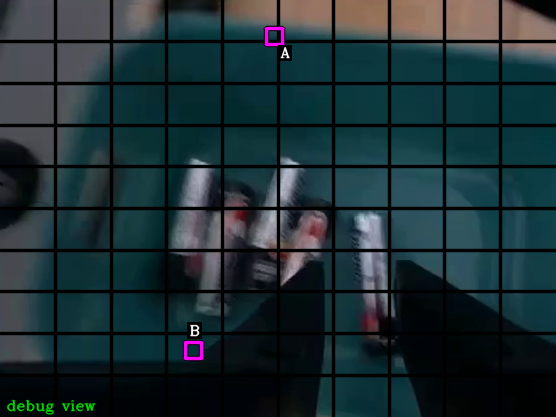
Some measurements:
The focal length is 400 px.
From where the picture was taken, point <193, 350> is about 0.14 m away.
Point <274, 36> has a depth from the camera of 0.11 m.
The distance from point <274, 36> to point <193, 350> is 0.10 m.
